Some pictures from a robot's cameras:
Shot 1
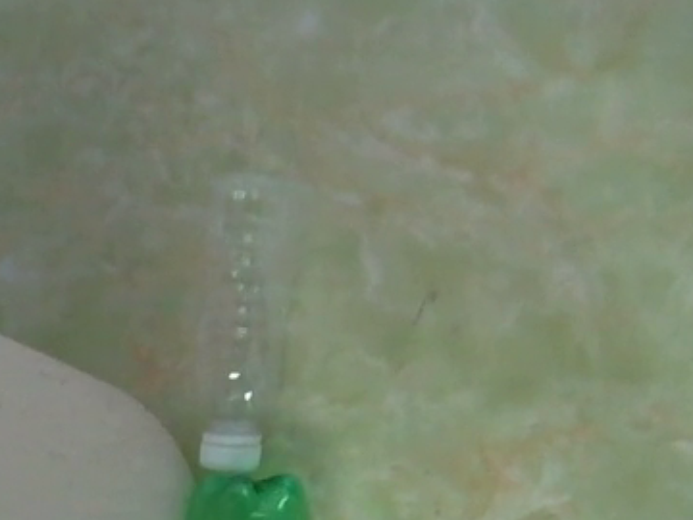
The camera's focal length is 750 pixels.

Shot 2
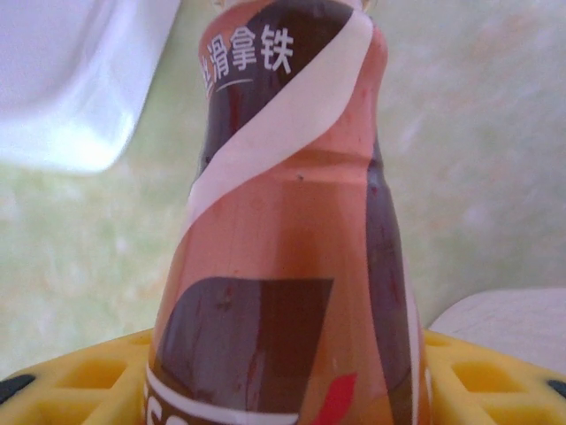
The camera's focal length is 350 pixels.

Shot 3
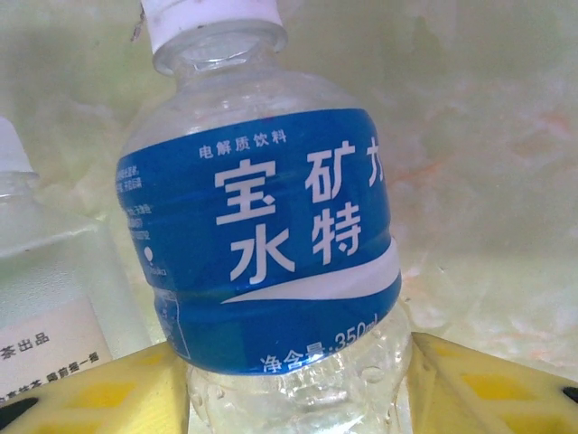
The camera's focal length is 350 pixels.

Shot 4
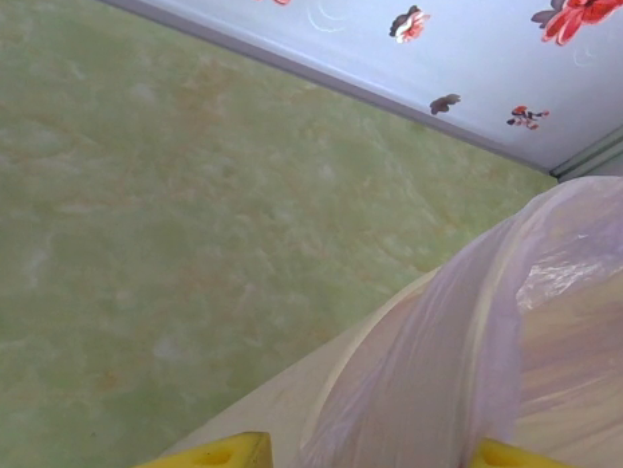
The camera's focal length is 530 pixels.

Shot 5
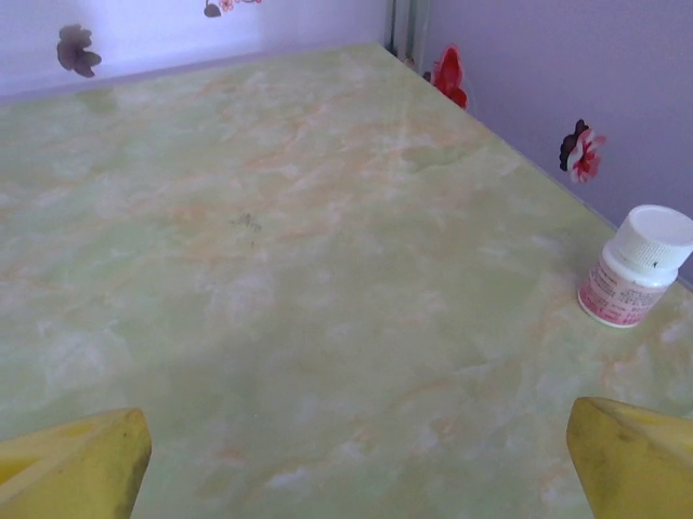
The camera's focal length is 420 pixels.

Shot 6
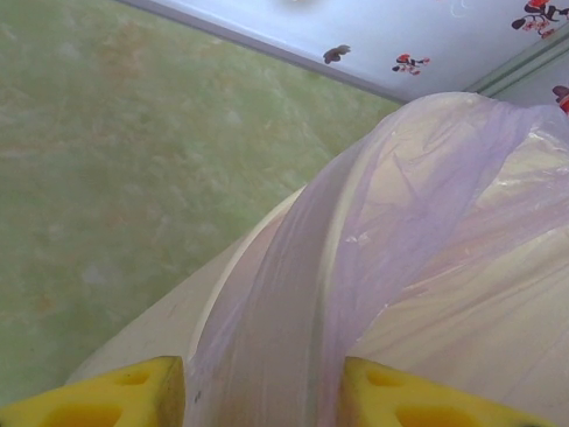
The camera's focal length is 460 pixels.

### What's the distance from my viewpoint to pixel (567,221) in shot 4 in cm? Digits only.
14.1

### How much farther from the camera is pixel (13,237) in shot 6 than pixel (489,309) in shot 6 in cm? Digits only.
10.1

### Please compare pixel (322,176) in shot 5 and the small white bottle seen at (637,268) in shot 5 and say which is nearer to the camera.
small white bottle seen at (637,268) in shot 5

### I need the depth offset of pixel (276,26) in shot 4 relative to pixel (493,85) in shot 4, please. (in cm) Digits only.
-11.5

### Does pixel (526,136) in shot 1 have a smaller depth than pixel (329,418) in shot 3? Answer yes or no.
No.

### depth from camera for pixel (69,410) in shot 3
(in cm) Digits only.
5.9

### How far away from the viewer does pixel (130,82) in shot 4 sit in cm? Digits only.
45.4

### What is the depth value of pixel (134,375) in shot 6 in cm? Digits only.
7.8

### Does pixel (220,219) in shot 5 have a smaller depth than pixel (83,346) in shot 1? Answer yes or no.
Yes.

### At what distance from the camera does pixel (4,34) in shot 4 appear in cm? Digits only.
41.2

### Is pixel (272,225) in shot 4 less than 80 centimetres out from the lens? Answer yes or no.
Yes.

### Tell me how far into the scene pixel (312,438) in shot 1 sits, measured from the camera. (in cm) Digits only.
42.8

